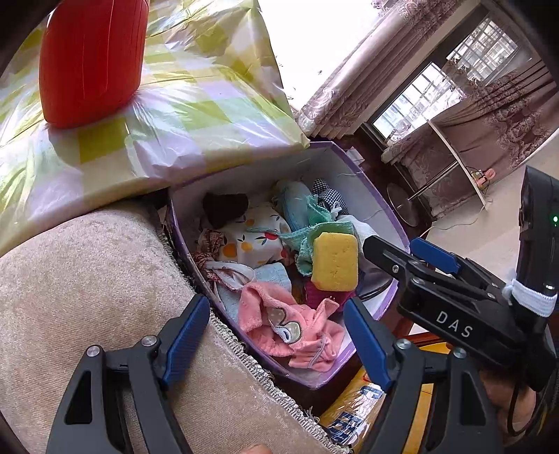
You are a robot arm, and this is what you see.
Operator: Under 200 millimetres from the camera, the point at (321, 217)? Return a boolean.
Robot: false
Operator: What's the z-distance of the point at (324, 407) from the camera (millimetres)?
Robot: ~606 millimetres
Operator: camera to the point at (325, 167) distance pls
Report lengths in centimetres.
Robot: ~38.7 centimetres
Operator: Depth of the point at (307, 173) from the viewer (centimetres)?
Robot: ~38.8 centimetres
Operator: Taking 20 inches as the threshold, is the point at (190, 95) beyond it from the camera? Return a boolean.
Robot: false
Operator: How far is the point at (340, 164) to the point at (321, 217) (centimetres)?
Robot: ~14.8 centimetres
